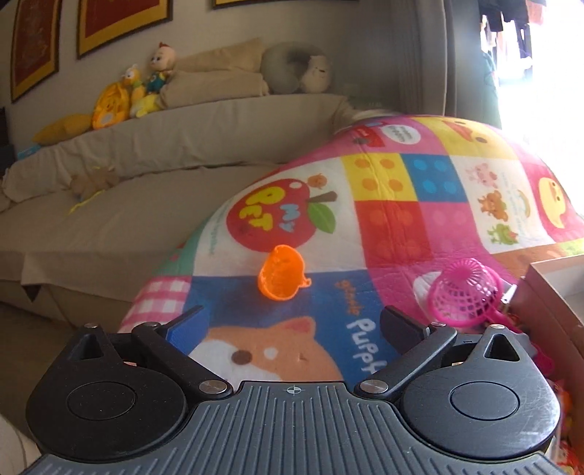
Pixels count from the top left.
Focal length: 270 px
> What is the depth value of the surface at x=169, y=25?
95.1 cm
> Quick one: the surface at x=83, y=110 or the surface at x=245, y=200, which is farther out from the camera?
the surface at x=83, y=110
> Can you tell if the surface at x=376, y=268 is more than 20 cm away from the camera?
yes
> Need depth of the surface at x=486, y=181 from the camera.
38.3 cm
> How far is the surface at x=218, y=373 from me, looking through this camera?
19.4 cm
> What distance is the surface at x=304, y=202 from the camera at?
35.0 cm
